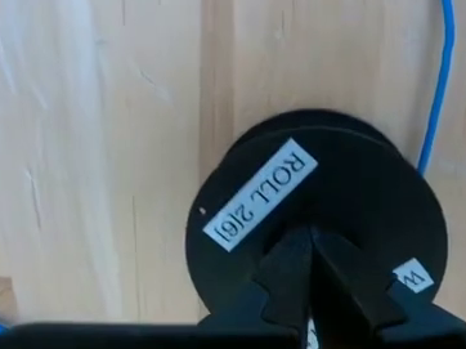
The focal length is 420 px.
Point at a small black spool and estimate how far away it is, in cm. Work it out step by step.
Position in the image: (366, 196)
Edge pixels: (189, 214), (437, 201)
Span in pixels = √((437 − 189)² + (214 − 201)²) = 248 px
True span ≈ 6.4 cm
Distance = focal length × true span ÷ span in pixels = 420 × 6.4 ÷ 248 = 10.8 cm
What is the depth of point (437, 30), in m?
0.122
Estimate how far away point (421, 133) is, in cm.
13.0
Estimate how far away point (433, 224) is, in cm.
10.6
